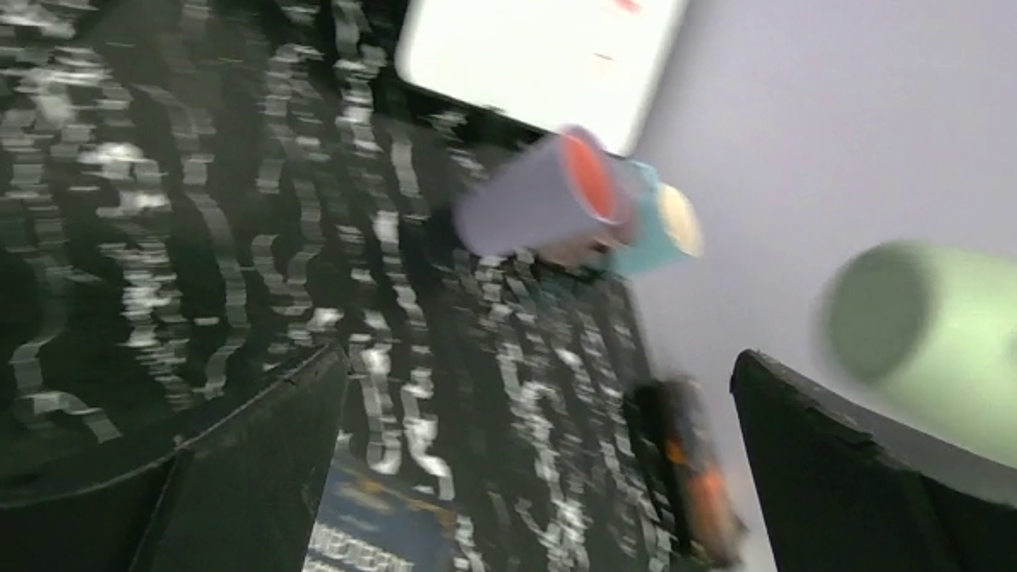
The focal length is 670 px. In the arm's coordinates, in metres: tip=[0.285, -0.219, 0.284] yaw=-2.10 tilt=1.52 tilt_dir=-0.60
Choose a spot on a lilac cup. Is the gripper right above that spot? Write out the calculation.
Lilac cup: at (524, 199)
Going straight down, the gripper lands at: (38, 541)
Error right in the image ≈ 0.207 m
Error up in the image ≈ 0.295 m
Image right, in the arm's axes = (cos(yaw), sin(yaw)) = (cos(-2.10), sin(-2.10)) = (-0.505, -0.863)
Image up, in the arm's axes = (-sin(yaw), cos(yaw)) = (0.863, -0.505)
Move = error right × image right + error up × image up = 0.207 × (-0.505, -0.863) + 0.295 × (0.863, -0.505) = (0.150, -0.328) m
Target = tip + move = (0.285, -0.219) + (0.150, -0.328) = (0.435, -0.547) m
Length of the move = √(0.150² + (-0.328)²) = 0.361 m
Lined up (within 0.02 m)? 0.361 ≥ 0.02, so no
